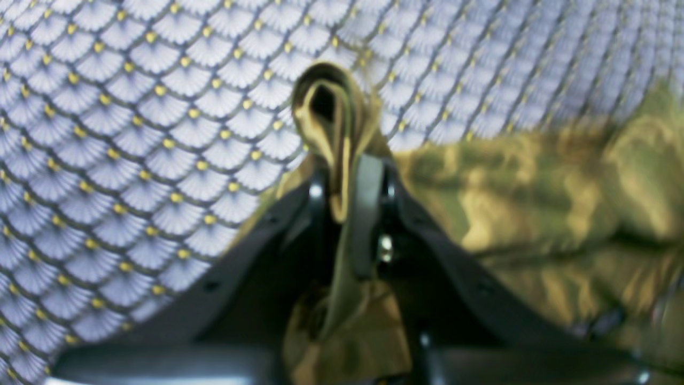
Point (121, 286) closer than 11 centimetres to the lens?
no
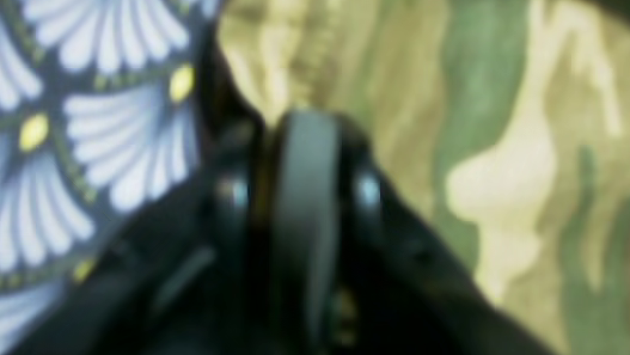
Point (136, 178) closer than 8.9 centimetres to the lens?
no
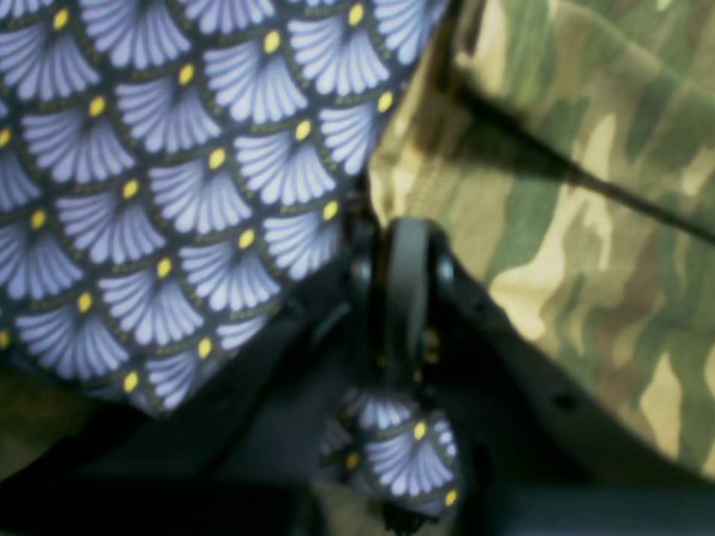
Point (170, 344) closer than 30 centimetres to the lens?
yes
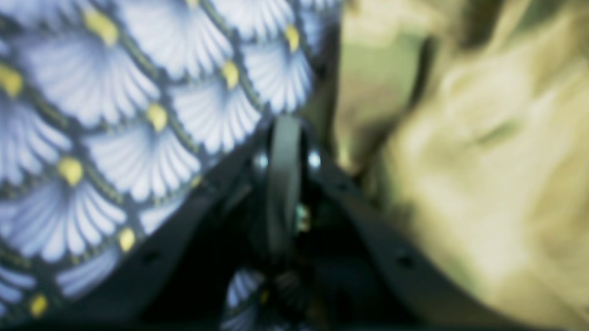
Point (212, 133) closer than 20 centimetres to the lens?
yes
